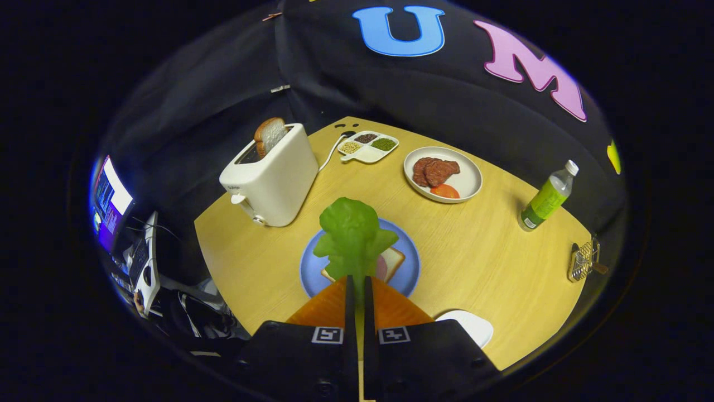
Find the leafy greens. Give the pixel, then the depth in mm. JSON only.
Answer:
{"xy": [351, 234], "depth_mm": 167}

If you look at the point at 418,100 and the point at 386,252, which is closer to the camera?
the point at 386,252

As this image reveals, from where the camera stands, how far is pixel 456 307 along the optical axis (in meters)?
0.234

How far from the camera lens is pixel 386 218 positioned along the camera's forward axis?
36.9cm

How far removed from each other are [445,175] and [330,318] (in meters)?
0.417

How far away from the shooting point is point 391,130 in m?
0.614

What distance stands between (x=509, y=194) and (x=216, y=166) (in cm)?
123.8

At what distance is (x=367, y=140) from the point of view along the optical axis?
55.4 centimetres

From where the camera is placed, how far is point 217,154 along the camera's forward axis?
69.7 centimetres

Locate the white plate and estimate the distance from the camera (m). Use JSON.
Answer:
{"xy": [466, 178], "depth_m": 0.411}

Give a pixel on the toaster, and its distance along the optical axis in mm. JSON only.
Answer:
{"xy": [273, 178], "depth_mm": 301}

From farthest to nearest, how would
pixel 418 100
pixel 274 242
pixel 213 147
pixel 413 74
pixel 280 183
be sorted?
pixel 213 147 > pixel 418 100 > pixel 413 74 > pixel 274 242 > pixel 280 183

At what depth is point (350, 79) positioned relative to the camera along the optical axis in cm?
59.3

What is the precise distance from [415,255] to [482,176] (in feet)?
1.107

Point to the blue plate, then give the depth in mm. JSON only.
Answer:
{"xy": [410, 268], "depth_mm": 284}

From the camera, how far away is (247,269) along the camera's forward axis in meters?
0.318

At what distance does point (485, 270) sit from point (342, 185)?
0.385 metres

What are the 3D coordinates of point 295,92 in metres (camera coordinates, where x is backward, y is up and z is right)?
(-0.808, 0.776, -0.390)

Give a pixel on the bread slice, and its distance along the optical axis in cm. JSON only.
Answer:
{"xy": [269, 134], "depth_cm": 30.2}

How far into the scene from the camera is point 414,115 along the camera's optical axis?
0.564 metres

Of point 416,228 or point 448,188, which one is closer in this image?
point 416,228

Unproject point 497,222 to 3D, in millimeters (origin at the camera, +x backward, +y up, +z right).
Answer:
(-326, -36, 300)
